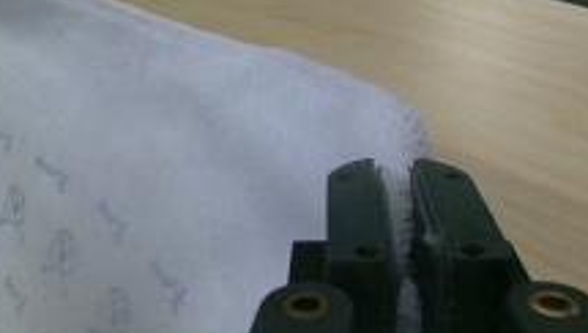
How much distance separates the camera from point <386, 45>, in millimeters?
Point <386, 45> sits about 429 mm away.
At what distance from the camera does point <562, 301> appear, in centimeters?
Its depth is about 6.8 cm.
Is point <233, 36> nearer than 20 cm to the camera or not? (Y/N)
N
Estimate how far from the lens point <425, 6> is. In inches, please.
17.8 in, roughly.
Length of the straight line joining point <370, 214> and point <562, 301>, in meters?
Roughly 0.030 m in a straight line.
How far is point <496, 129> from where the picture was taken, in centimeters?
Around 34.1 cm.
